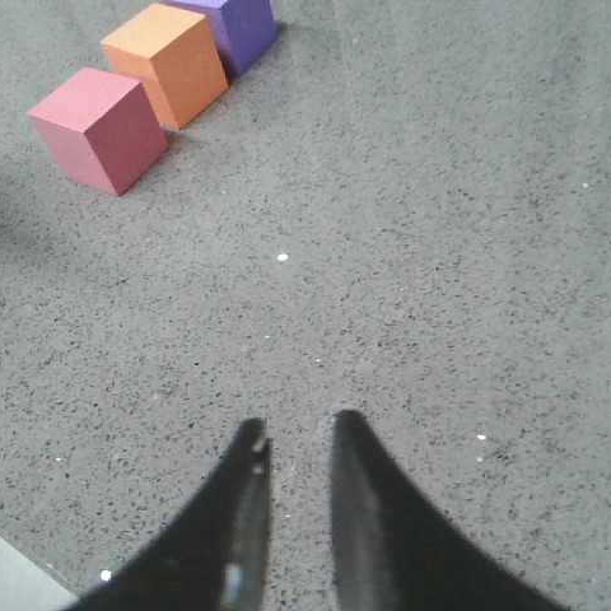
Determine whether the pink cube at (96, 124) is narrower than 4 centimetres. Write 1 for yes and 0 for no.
0
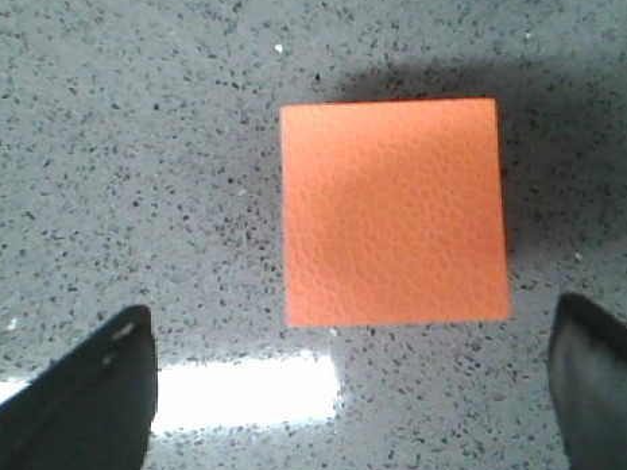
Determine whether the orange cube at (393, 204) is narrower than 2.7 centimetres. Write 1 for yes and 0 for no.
0
